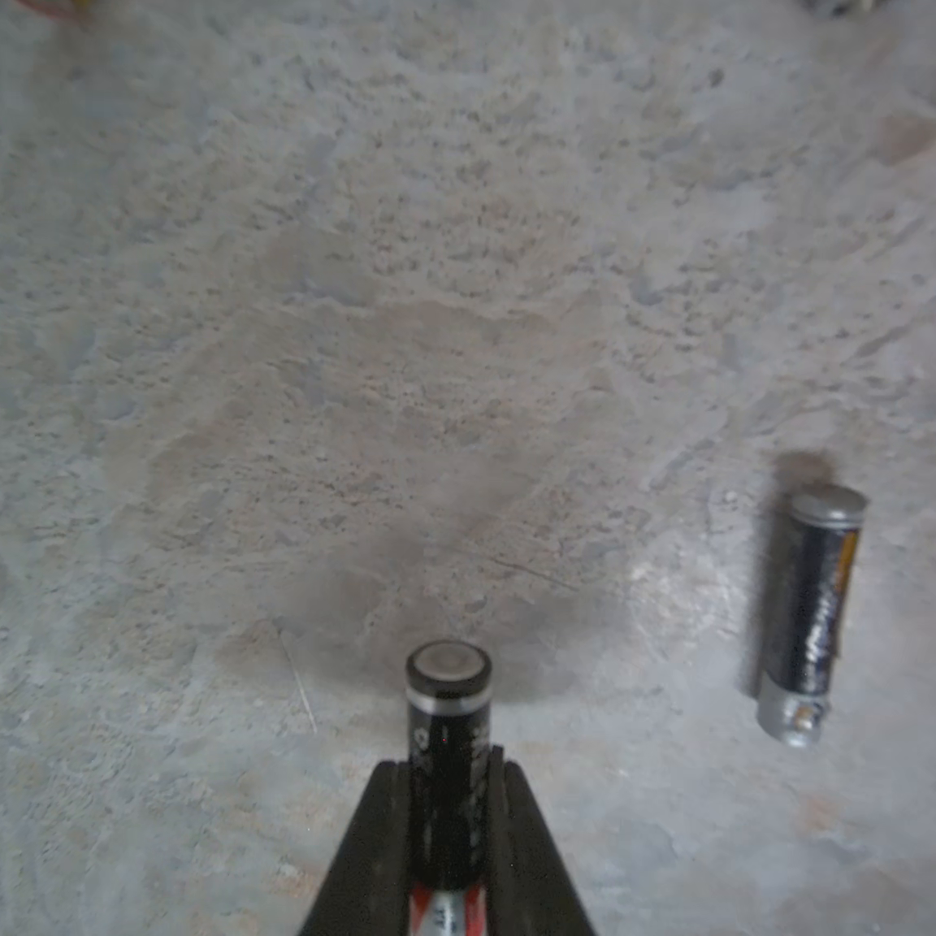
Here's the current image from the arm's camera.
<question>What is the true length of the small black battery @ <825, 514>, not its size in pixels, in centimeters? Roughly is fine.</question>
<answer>4</answer>
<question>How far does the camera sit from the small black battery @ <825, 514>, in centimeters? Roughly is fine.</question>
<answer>8</answer>
